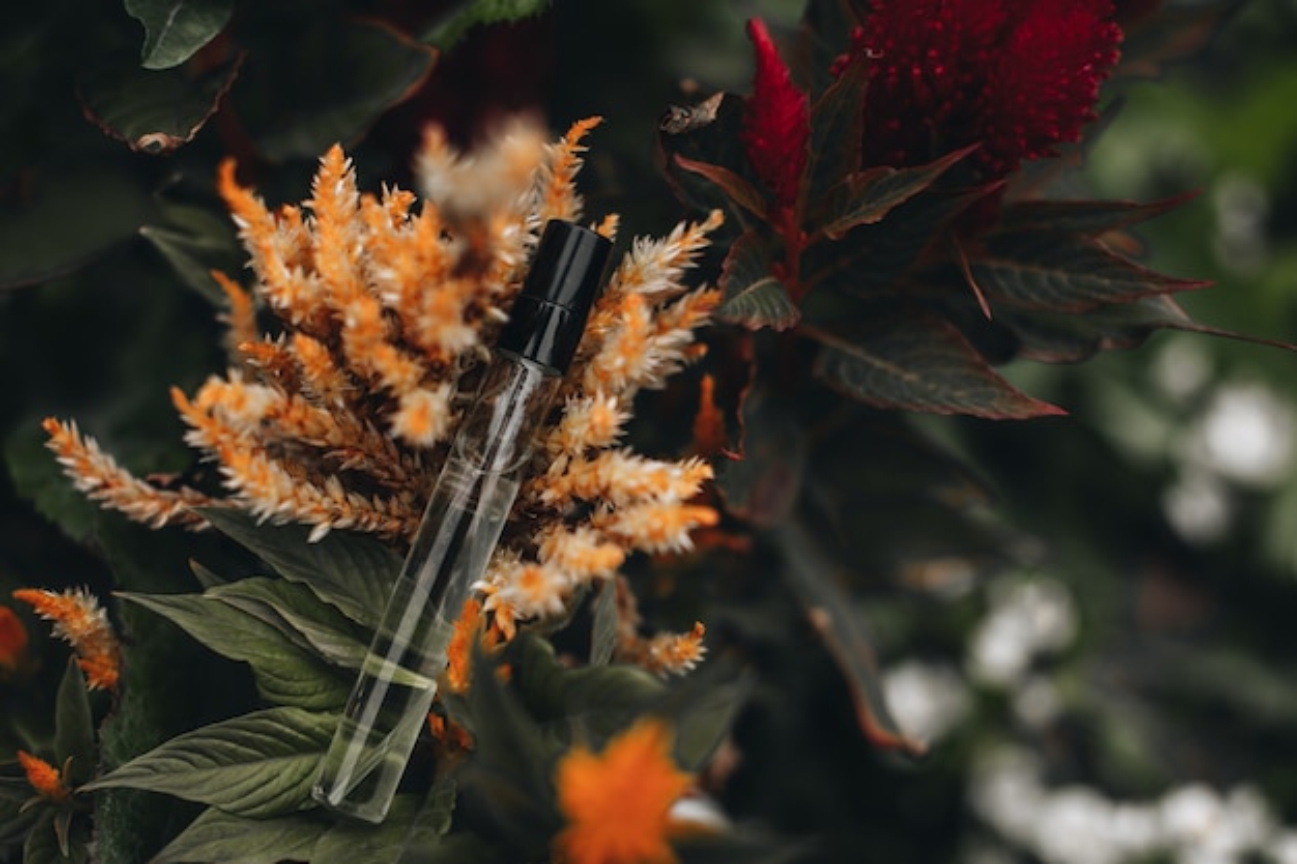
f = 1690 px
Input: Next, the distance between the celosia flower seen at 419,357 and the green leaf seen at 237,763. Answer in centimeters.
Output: 7.9cm
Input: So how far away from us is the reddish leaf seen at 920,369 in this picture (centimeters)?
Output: 34.1cm
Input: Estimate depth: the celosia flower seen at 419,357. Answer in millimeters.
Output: 293mm
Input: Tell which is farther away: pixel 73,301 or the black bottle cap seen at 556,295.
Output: pixel 73,301
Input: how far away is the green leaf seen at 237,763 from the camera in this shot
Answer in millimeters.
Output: 299mm
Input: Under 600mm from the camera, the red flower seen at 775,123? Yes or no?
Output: yes
